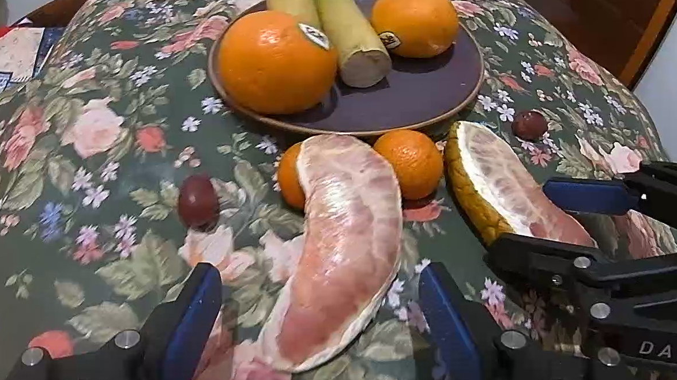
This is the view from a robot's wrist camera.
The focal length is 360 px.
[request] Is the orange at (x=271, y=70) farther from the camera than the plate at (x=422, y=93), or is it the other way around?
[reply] the plate
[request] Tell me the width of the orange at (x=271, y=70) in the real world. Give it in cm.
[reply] roughly 6.3 cm
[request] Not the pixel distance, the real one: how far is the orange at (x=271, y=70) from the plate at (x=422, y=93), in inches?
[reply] roughly 4.0 in
